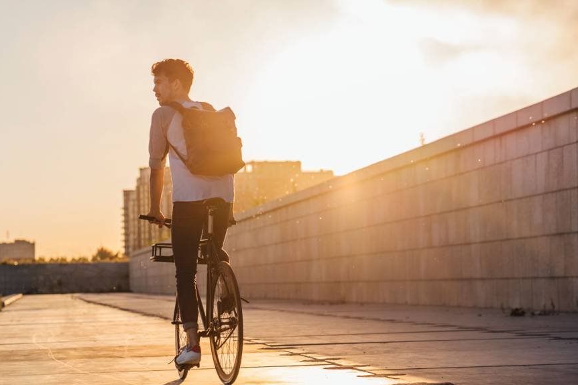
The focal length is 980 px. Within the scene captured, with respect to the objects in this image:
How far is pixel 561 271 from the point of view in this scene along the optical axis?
12.9m

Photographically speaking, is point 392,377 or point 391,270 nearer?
point 392,377

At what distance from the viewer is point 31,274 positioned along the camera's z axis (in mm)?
70632

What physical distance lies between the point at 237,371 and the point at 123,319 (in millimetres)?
10548

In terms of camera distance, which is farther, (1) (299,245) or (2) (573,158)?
(1) (299,245)

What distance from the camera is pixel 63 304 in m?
29.6

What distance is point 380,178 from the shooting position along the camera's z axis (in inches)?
751

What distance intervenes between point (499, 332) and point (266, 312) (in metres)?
7.54

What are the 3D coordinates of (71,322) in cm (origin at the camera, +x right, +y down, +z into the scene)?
(-345, 206, 1554)

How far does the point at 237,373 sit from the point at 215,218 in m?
0.92

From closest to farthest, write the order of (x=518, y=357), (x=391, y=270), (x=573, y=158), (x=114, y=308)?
(x=518, y=357) < (x=573, y=158) < (x=391, y=270) < (x=114, y=308)

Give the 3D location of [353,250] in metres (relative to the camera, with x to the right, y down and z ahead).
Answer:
(1.37, 1.23, 20.87)

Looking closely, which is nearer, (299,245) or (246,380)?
(246,380)

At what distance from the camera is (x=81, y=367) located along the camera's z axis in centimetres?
711

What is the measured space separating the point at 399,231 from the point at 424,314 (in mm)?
4637

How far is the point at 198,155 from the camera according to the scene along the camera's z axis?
18.4 ft

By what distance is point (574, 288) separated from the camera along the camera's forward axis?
41.2 ft

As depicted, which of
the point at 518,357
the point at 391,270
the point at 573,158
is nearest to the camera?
the point at 518,357

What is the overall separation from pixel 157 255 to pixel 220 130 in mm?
945

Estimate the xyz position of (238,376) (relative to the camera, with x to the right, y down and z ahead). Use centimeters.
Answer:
(-31, 114, 609)

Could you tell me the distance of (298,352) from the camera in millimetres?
7818

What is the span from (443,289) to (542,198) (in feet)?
11.5

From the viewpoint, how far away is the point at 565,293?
41.9 ft
